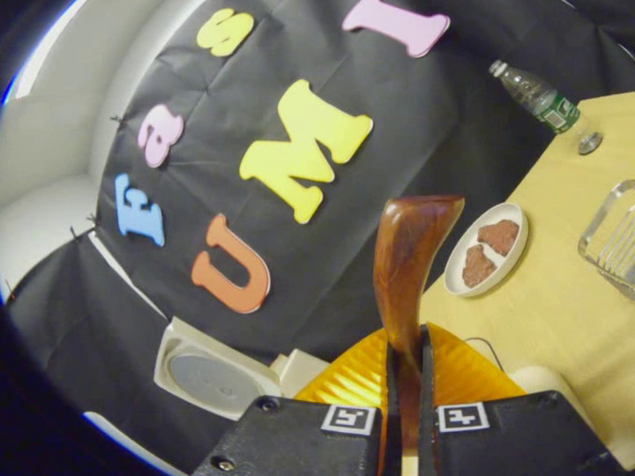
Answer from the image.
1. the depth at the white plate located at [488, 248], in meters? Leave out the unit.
0.448
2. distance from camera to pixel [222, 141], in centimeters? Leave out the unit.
79.5
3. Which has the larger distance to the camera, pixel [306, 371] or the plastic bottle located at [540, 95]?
pixel [306, 371]
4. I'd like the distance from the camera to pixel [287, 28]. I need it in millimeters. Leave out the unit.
631
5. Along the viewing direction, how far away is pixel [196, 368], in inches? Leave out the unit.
15.8
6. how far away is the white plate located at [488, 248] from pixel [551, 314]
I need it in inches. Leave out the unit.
9.3
